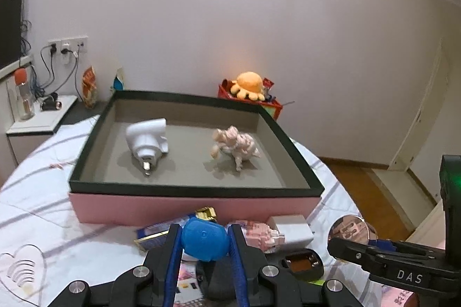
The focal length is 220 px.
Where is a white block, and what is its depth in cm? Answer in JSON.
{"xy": [290, 228], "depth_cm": 22.4}
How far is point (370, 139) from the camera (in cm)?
173.7
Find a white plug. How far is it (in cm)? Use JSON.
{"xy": [149, 144], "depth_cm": 26.1}
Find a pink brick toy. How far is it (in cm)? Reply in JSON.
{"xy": [260, 233], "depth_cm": 19.9}
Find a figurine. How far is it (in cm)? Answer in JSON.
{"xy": [236, 148], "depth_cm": 30.3}
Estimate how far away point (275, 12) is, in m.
0.911
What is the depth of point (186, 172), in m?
0.289
